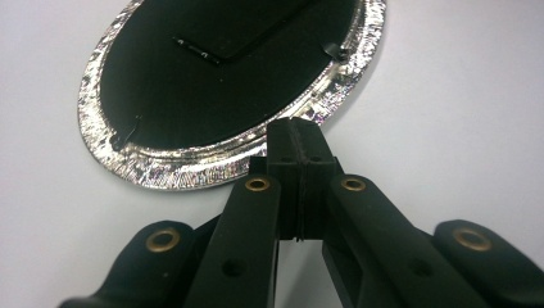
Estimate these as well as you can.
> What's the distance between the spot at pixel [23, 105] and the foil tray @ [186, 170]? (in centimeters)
9.2 cm
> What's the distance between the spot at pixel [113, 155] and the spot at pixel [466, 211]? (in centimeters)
13.9 cm
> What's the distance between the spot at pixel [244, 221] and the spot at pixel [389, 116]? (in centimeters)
8.4 cm
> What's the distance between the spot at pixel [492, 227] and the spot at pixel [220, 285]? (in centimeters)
9.8 cm
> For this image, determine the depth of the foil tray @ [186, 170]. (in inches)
4.4 in
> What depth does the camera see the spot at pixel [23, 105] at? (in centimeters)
13.2 cm
